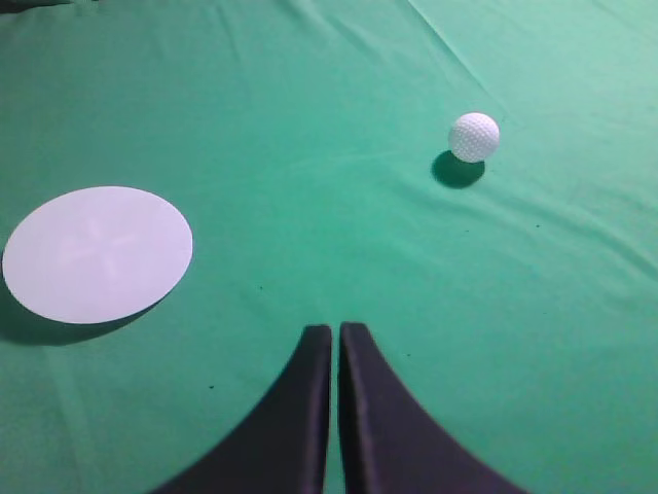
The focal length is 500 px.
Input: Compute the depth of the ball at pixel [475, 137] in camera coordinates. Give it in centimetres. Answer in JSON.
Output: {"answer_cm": 39.3}
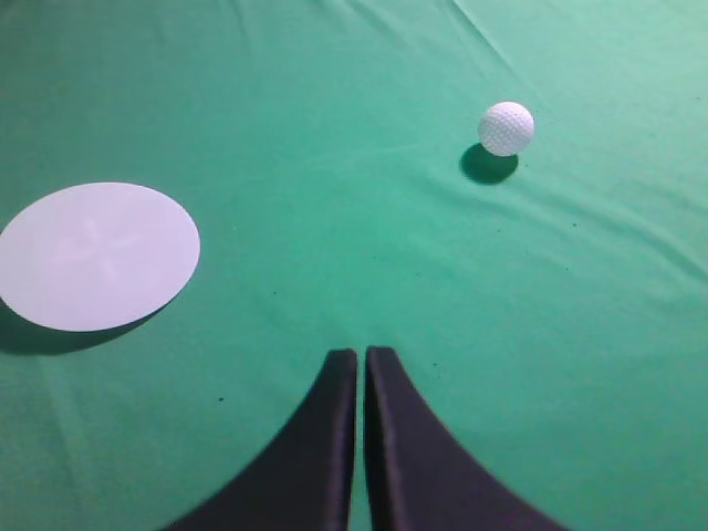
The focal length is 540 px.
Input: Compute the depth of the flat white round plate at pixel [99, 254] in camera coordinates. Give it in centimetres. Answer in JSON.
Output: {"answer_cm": 33.9}
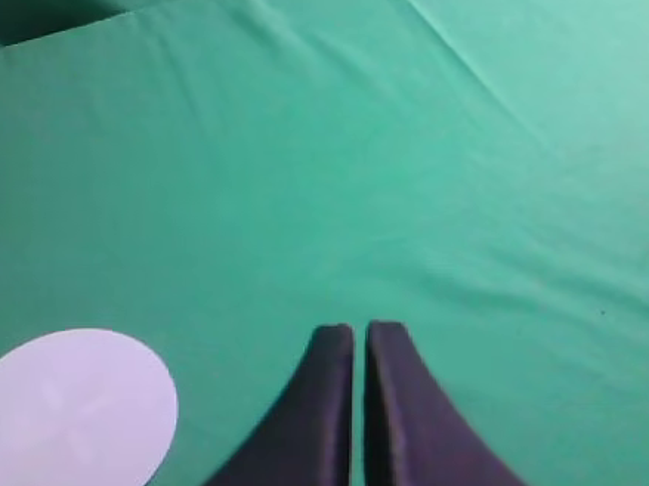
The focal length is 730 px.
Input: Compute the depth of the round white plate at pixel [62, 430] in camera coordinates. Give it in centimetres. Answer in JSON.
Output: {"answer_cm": 41.0}
